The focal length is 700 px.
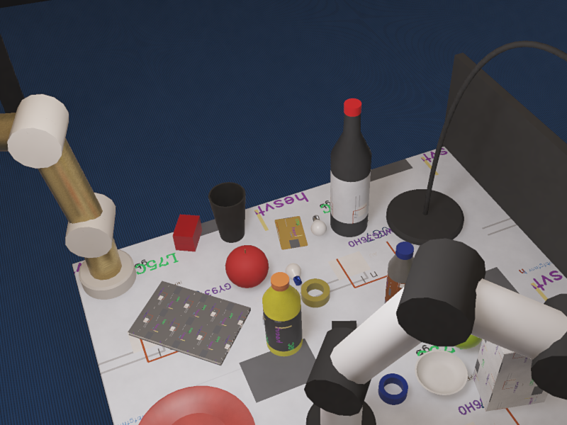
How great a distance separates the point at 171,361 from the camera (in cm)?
121.2

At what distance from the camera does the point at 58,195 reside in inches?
45.31

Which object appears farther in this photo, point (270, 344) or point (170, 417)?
point (270, 344)

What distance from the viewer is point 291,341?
46.59 inches

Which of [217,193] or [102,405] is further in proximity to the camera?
[102,405]

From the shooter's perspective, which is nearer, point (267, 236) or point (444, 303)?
point (444, 303)

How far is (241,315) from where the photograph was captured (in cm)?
126.4

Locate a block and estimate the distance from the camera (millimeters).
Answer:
(187, 233), 1370 millimeters

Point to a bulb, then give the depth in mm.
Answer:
[294, 273], 1309 mm

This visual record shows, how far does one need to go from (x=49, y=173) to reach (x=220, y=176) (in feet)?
5.924

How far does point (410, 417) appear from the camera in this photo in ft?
3.666

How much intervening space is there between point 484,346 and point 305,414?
0.998 feet

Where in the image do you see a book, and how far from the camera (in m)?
(190, 322), 1.257 m

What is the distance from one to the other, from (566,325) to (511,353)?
24.9cm

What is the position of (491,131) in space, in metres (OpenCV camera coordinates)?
(0.414, -0.162, 1.390)

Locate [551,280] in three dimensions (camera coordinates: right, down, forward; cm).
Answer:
(49.9, 12.8, 130.1)

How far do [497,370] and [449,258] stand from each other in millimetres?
352

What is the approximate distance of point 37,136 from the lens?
3.428ft

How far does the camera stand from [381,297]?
50.85 inches

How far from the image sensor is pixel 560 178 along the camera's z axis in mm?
1232
